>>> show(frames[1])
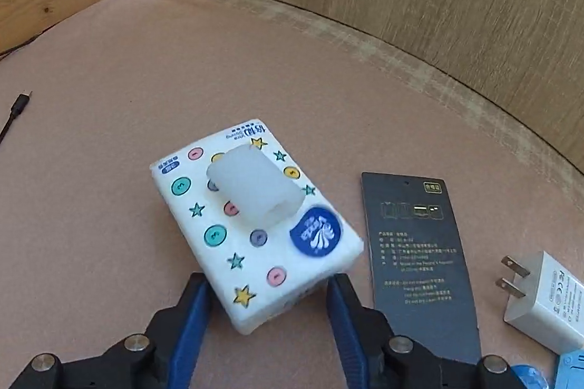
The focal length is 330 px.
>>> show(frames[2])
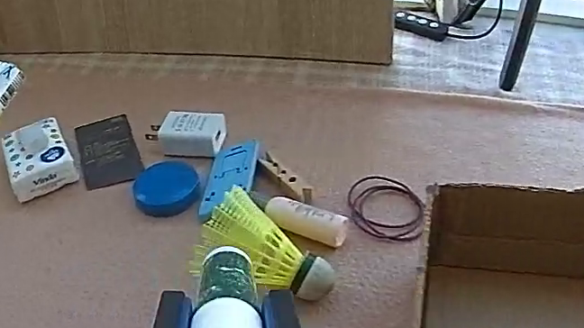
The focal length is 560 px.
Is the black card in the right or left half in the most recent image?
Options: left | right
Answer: left
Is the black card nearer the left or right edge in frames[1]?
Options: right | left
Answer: right
